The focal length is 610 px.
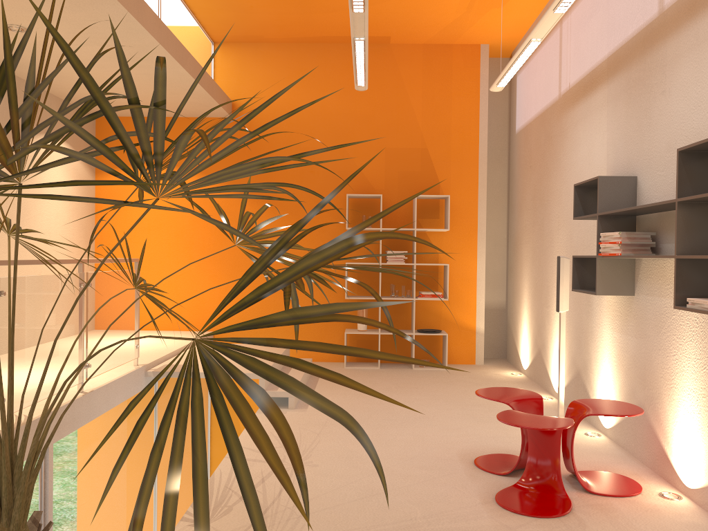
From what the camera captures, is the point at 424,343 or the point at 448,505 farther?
the point at 424,343

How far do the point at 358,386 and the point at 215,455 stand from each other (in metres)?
6.91

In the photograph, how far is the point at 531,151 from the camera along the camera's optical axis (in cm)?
667

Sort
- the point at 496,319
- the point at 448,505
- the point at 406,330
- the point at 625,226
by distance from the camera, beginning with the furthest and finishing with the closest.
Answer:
the point at 496,319
the point at 406,330
the point at 625,226
the point at 448,505

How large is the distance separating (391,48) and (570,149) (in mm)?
2935

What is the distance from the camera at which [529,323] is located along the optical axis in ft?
21.8

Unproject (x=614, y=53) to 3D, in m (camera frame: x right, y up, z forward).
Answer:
(1.89, 1.54, 4.44)

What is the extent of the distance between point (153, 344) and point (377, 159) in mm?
3327

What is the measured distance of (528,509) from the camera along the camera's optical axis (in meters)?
3.14

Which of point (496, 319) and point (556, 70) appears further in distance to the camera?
point (496, 319)

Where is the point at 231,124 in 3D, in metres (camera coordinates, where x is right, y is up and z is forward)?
(-1.49, 1.71, 7.42)

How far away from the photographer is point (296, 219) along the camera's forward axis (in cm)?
742

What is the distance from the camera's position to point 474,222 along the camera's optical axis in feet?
24.2

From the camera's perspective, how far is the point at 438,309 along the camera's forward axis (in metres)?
7.40

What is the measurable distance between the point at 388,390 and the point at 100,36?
155 inches

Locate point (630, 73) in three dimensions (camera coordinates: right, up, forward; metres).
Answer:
(1.88, 1.30, 4.17)

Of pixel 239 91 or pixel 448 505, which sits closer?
pixel 448 505

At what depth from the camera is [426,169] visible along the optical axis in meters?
7.38

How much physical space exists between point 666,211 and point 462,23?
3.89 m

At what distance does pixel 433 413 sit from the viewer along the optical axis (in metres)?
5.09

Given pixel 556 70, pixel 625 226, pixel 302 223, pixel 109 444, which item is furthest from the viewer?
pixel 556 70

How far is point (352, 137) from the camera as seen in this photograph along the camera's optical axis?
7397mm

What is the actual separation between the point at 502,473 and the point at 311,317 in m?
2.84
